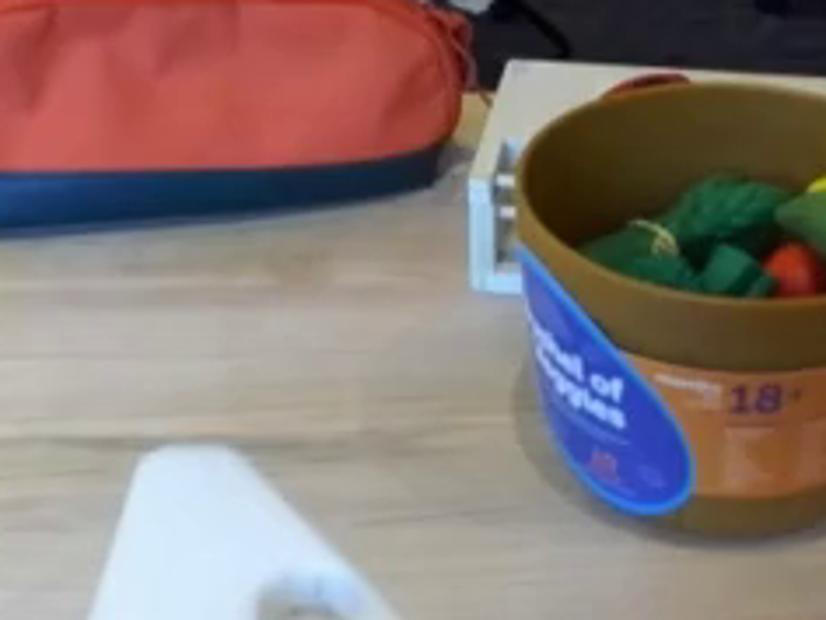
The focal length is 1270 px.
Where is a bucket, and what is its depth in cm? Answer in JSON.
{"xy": [726, 401], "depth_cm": 35.8}
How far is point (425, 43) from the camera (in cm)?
55.7
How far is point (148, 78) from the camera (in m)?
0.55
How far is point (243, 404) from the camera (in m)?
0.46
